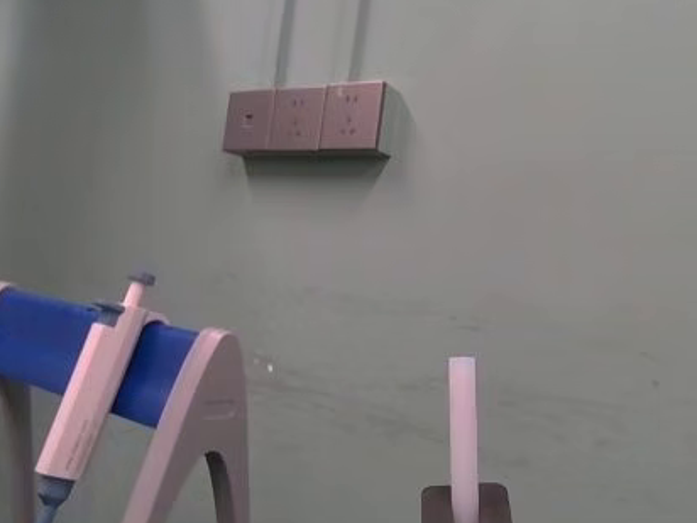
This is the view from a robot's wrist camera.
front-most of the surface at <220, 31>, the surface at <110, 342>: The surface at <110, 342>.
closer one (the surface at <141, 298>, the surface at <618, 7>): The surface at <141, 298>.
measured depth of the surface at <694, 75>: 64.6 centimeters.
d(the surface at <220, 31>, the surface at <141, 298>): 68.1 centimeters.
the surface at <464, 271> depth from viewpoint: 77.0 centimeters.
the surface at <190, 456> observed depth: 44.1 centimeters.
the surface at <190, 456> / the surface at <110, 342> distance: 9.7 centimeters.
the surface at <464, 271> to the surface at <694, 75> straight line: 32.2 centimeters.
